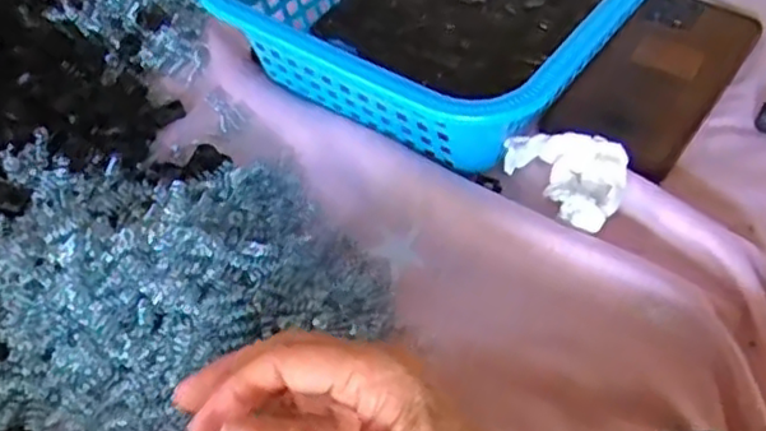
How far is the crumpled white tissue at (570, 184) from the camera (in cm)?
41.9
